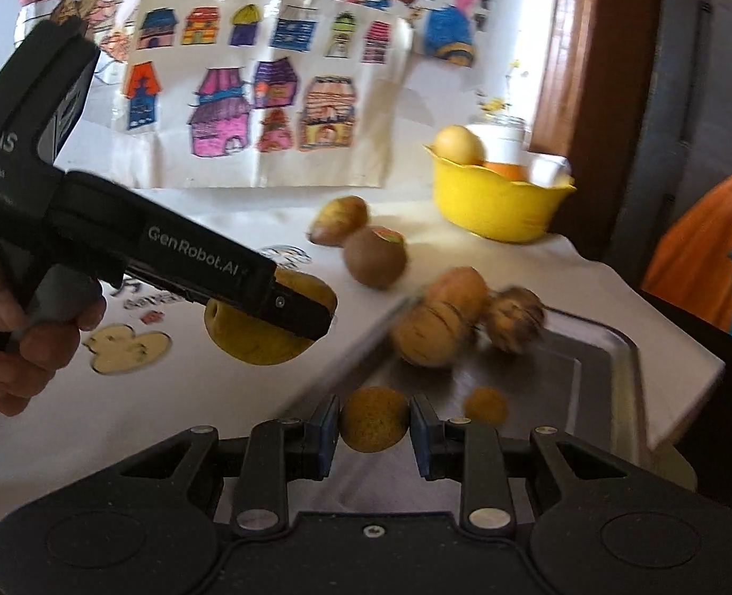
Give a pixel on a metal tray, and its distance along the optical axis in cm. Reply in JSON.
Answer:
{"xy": [598, 369], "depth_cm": 27.5}

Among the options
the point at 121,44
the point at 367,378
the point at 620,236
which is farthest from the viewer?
the point at 620,236

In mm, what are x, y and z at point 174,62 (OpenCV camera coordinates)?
(-219, -269, 355)

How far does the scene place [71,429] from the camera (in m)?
0.177

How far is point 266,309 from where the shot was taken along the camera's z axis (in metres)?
0.156

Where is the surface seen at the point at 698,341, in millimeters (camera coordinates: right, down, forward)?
(716, 88, 627)

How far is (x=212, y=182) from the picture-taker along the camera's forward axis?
0.449 metres

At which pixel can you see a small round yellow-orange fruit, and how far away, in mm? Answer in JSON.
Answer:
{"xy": [373, 417], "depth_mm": 136}

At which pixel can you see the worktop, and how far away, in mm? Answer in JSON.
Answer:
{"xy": [104, 422], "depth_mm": 188}

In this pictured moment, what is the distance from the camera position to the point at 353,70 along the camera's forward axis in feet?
1.511

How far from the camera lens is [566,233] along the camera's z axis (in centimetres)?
61.8

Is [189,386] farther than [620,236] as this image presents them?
No

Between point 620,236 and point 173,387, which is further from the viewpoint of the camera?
point 620,236

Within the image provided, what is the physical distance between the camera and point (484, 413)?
0.692 ft

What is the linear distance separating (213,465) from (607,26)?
0.708m

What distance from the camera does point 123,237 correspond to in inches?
4.14

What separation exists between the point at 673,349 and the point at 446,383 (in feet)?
0.957

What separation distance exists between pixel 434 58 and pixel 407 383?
0.480 m

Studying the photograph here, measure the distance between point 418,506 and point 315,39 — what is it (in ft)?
1.630

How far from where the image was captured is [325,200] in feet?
1.776
